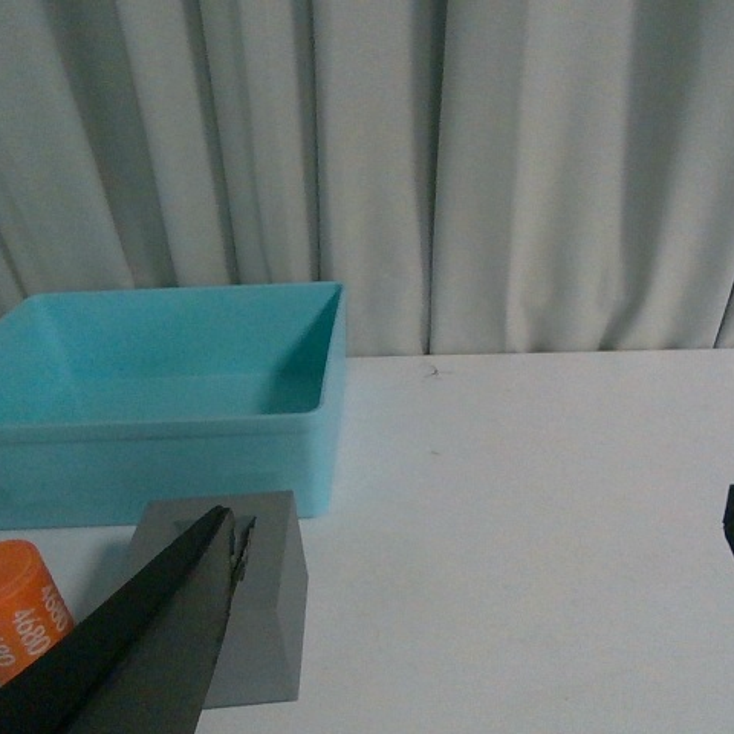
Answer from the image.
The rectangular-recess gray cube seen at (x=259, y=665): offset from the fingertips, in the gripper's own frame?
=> left by 88 mm, down by 230 mm and forward by 128 mm
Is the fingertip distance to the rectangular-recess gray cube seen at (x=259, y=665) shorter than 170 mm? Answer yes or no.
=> no
